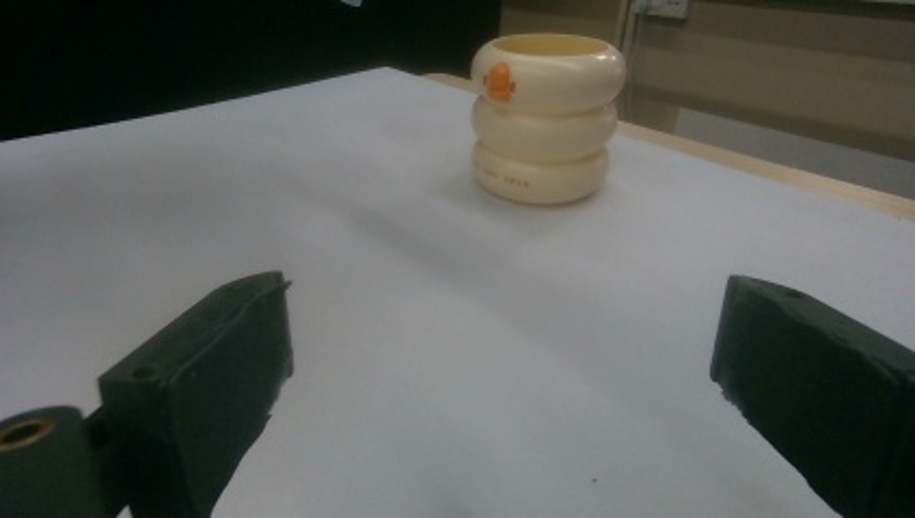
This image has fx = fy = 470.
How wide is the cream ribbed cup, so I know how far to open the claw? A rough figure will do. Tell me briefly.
Roughly 9 cm.
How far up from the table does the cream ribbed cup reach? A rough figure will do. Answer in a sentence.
It stands 10 cm high.
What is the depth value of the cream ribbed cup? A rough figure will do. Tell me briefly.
29 cm from the camera.
